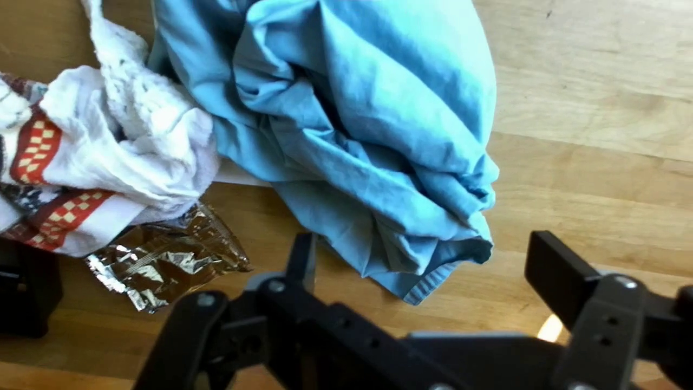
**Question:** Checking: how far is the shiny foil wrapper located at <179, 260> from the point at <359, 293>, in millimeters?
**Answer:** 192mm.

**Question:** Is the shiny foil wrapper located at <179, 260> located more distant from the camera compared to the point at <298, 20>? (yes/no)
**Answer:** Yes.

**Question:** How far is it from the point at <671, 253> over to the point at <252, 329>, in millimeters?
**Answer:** 419mm.

